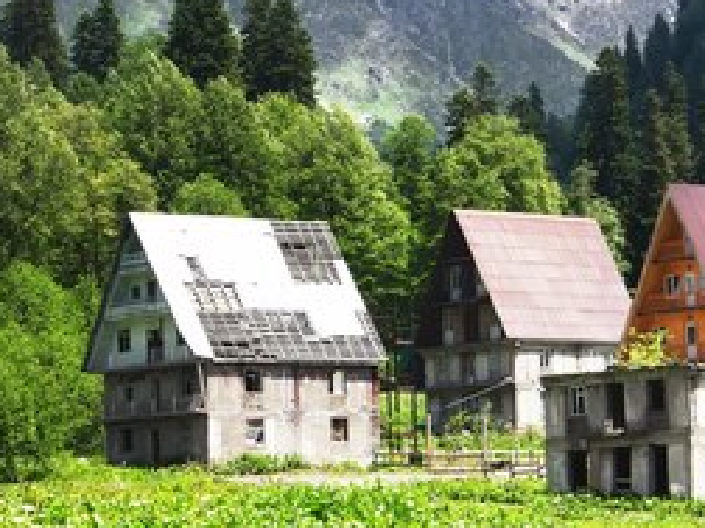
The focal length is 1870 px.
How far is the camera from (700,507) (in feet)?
191

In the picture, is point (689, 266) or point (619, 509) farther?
point (689, 266)

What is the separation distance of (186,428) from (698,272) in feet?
76.7

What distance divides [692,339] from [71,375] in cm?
2621

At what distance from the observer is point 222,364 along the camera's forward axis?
261 feet

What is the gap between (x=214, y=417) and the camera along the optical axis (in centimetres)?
7958

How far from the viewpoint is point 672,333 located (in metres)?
72.8

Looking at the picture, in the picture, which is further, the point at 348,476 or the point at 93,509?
the point at 348,476

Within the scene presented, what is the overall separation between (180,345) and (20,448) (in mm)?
21500

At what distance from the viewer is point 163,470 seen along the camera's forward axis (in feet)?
239

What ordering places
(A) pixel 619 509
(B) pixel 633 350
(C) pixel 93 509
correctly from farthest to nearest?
1. (B) pixel 633 350
2. (A) pixel 619 509
3. (C) pixel 93 509

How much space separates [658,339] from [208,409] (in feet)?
68.3

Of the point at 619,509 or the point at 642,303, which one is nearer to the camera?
the point at 619,509

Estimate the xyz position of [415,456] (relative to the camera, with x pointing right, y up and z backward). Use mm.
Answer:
(2637, -8006, -78180)

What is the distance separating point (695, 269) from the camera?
2830 inches

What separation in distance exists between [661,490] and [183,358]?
2414 cm

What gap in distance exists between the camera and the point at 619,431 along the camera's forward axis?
213ft

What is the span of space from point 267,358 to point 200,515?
151 feet

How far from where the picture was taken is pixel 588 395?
6591cm

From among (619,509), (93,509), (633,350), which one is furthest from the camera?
(633,350)

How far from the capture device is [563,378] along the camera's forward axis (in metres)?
66.2

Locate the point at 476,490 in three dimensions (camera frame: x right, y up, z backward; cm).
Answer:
(405, -733, -6093)

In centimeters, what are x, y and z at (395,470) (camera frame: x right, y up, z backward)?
(174, -817, -7448)
